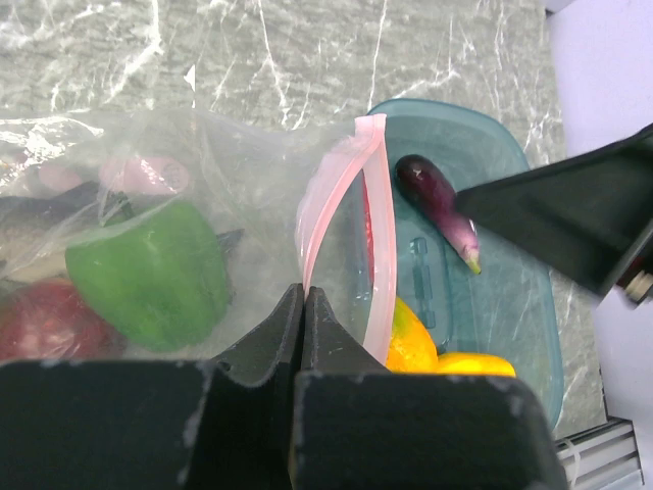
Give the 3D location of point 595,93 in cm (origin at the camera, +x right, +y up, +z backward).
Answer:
(45.5, 25.9, -66.4)

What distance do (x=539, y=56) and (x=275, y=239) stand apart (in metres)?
0.596

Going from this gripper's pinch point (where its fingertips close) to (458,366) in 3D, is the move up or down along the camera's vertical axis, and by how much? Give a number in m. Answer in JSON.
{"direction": "down", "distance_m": 0.105}

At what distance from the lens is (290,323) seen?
10.4 cm

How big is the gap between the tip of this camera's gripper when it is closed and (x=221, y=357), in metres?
0.070

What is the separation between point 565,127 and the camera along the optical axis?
2.303ft

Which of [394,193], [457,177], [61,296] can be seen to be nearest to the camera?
[61,296]

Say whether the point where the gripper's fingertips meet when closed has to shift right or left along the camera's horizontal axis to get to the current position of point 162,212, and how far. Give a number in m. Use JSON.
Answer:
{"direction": "left", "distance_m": 0.123}

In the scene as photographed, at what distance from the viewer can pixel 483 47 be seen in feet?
1.956

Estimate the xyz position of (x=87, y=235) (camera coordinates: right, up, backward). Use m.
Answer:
(-0.175, 0.009, -0.292)

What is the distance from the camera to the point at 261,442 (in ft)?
0.187

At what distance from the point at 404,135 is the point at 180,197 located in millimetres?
267

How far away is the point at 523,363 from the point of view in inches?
20.90

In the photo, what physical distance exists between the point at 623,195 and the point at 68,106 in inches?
15.06

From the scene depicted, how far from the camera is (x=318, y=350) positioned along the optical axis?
8.6 cm

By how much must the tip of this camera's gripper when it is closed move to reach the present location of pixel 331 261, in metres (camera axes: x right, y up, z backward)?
(0.012, 0.003, -0.257)

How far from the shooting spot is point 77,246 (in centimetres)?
27.8

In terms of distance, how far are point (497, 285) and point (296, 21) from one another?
16.11 inches

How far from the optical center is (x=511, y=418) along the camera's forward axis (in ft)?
0.101

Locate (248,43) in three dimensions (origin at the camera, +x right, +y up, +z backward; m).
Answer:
(-0.079, 0.212, -0.411)

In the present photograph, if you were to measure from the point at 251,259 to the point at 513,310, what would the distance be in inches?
14.70

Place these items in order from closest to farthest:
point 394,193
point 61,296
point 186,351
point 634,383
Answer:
point 61,296 → point 186,351 → point 394,193 → point 634,383

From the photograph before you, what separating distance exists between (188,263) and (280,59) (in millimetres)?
247

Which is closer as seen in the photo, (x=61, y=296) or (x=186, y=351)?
(x=61, y=296)

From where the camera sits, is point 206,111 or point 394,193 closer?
point 206,111

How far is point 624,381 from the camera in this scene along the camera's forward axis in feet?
2.068

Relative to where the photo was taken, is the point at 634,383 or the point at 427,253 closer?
the point at 427,253
